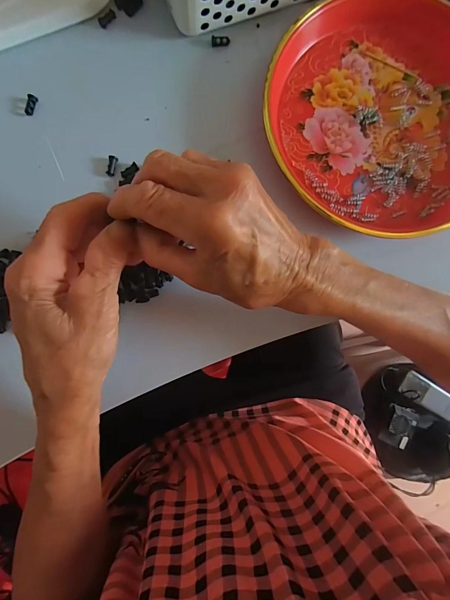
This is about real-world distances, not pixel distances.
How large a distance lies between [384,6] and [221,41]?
0.155m

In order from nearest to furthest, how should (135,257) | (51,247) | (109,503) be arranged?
(51,247) < (135,257) < (109,503)

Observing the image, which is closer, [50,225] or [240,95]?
[50,225]

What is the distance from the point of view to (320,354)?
44.0 cm

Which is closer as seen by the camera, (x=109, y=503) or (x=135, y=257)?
(x=135, y=257)

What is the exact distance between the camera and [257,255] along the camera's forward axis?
6.68 inches

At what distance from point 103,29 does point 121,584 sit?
17.89 inches

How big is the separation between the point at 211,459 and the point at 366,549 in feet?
0.505

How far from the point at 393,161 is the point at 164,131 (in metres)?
0.213

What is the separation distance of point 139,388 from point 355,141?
29.5 cm

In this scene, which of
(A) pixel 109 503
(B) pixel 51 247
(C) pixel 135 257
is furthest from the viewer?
(A) pixel 109 503

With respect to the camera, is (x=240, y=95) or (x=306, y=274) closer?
(x=306, y=274)

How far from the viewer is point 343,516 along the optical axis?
0.688 ft

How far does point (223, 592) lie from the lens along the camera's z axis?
0.176 meters

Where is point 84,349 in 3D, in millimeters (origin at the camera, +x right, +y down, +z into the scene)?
(-76, 27, 173)

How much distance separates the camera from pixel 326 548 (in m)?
0.202

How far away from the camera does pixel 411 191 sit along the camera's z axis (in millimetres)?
298

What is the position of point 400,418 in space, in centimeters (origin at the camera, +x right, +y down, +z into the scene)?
(35.0, 23.6, 64.2)

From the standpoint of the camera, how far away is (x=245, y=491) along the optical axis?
25.3cm

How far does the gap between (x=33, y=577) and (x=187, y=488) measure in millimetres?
124

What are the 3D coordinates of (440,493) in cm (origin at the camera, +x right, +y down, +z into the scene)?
(69.5, 62.7, 104.4)

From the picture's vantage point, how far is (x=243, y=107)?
11.76 inches

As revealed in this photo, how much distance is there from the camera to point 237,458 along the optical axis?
0.322 meters
